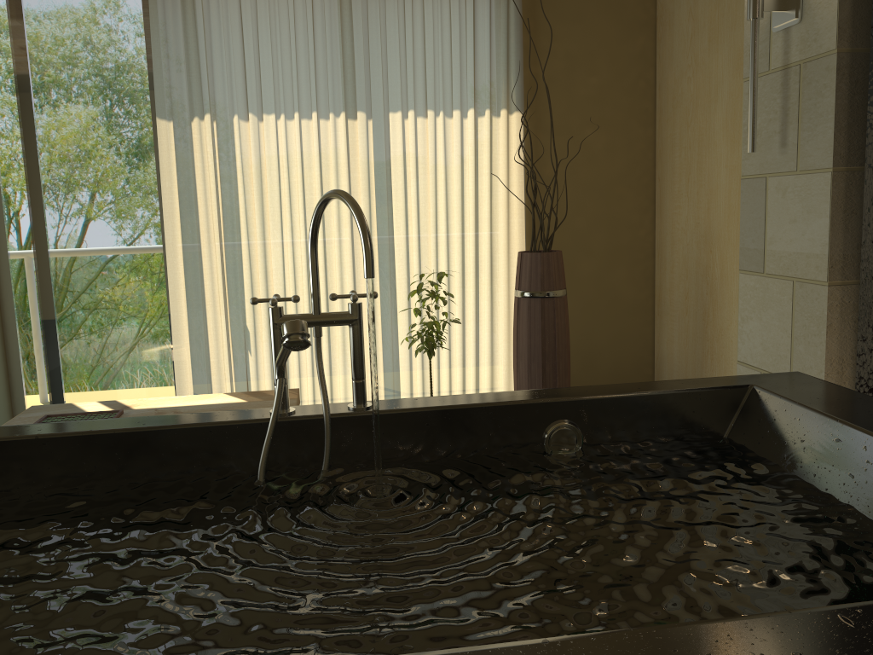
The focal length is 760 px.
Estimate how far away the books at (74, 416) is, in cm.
291.1
